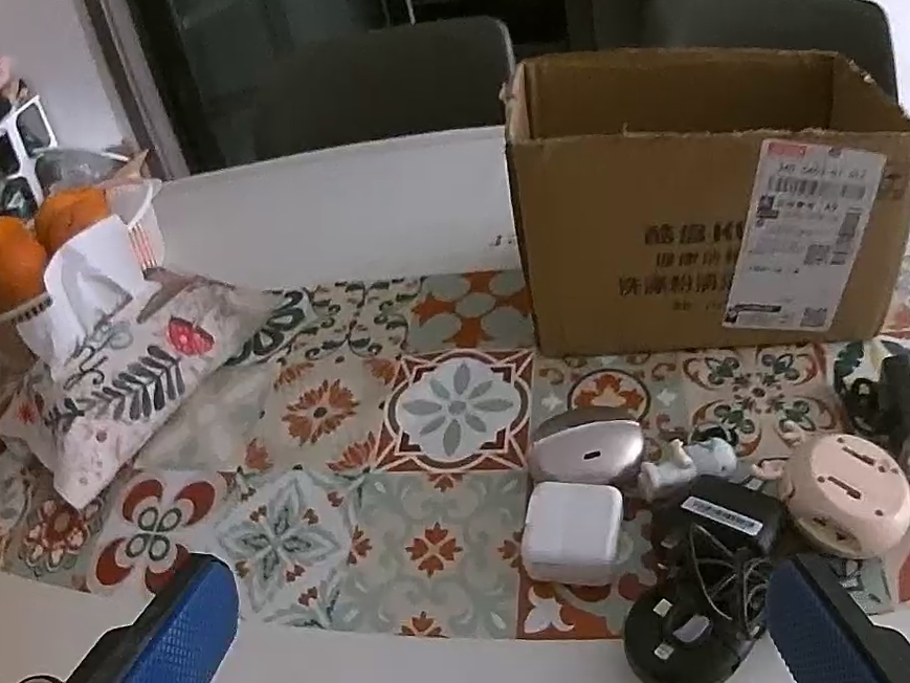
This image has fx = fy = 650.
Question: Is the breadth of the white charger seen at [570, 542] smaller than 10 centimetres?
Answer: yes

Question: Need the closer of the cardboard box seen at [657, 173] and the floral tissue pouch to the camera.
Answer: the cardboard box

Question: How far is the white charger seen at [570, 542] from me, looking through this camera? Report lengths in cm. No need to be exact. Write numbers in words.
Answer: twenty-eight centimetres

